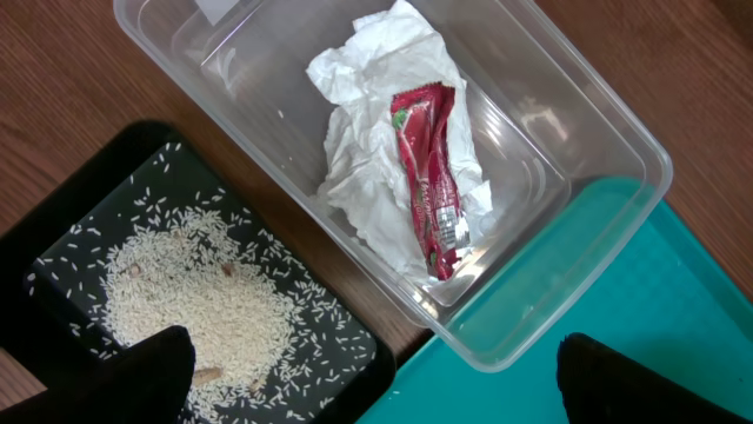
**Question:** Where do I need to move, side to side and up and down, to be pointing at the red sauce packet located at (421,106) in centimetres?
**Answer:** 3.1 to the right and 2.0 up

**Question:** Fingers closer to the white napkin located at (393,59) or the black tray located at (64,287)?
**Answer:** white napkin

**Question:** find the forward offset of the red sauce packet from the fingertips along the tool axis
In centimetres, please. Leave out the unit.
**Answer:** 20.9

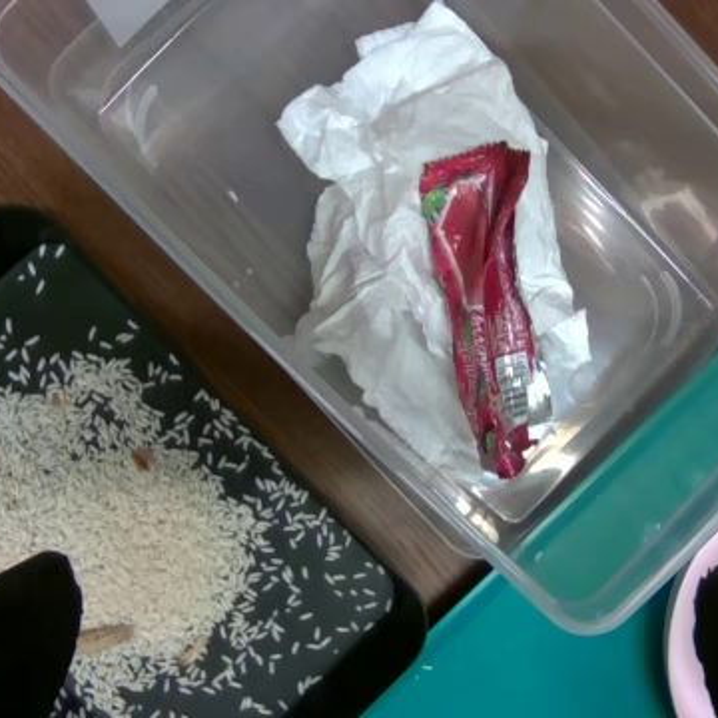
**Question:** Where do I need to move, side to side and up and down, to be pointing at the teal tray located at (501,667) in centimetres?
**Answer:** 5.7 to the right and 21.4 down

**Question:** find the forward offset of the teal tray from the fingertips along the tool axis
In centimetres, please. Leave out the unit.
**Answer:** 15.8

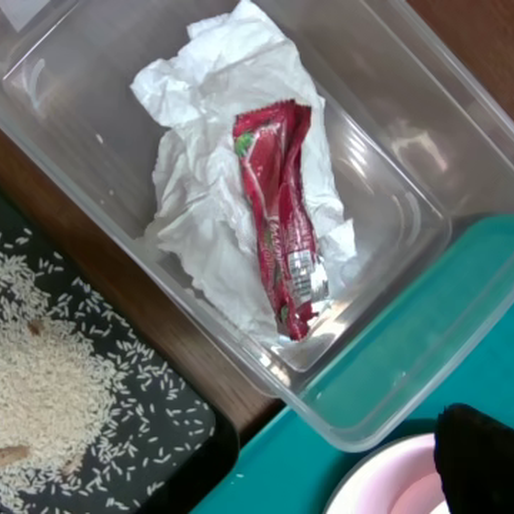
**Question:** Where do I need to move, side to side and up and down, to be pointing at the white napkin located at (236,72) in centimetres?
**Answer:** 1.2 to the right and 5.0 up

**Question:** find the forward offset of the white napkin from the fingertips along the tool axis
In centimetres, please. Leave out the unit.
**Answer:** 24.0

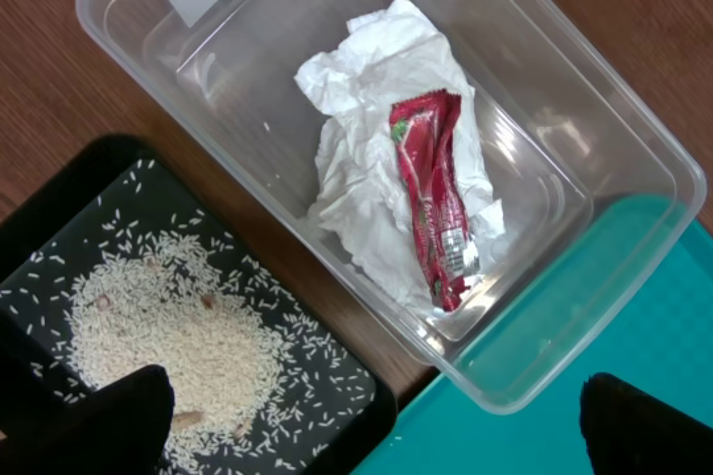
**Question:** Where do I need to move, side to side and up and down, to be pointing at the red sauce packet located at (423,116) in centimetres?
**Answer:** 2.8 to the right and 2.2 up

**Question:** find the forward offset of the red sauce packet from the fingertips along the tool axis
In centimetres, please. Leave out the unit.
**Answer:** 20.9

